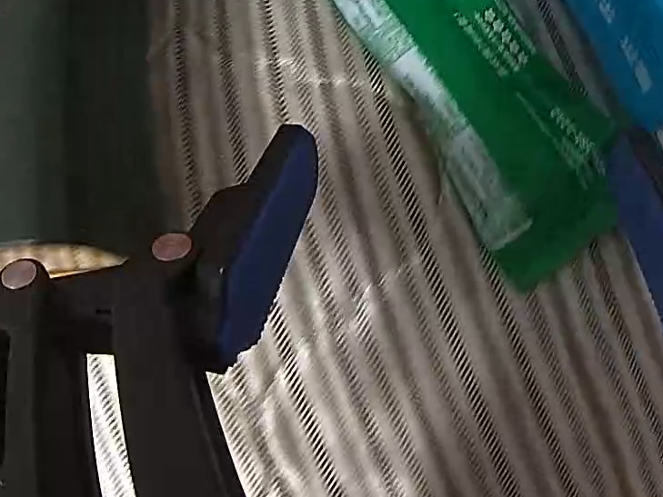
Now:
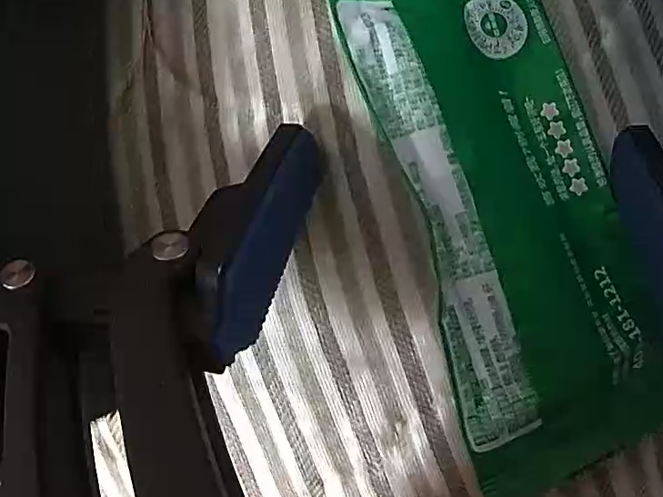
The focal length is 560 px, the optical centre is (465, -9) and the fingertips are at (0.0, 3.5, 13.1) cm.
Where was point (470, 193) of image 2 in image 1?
[444, 85]
